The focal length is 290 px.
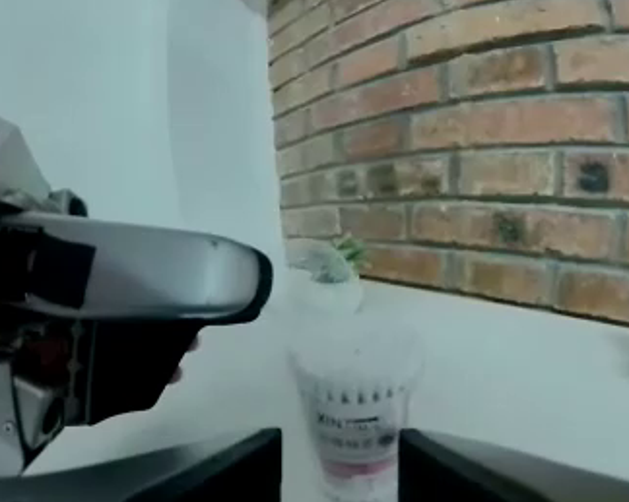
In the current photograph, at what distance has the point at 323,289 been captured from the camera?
0.976ft

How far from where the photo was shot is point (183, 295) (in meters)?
0.080

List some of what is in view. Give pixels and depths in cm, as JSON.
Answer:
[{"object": "container", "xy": [358, 415], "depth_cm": 9.2}]

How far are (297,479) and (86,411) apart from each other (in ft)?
0.414

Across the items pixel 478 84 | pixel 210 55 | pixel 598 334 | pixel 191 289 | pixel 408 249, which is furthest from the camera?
pixel 210 55

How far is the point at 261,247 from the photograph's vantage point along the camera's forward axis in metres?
0.577

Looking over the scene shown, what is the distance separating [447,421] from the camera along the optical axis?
0.498 ft

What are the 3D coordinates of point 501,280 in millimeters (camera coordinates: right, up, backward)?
(214, -30, -297)

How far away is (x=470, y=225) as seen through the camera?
12.51 inches

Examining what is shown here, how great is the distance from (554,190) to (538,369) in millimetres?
181

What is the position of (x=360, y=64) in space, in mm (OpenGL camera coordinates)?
(62, 274, -395)

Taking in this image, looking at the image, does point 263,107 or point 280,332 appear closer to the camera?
point 280,332

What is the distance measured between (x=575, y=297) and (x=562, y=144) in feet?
0.519

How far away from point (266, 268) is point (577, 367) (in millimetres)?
248

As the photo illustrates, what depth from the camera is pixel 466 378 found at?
0.617 feet

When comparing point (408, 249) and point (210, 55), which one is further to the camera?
point (210, 55)

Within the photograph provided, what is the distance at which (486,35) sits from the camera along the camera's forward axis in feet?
0.863

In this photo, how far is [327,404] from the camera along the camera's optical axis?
0.096 meters
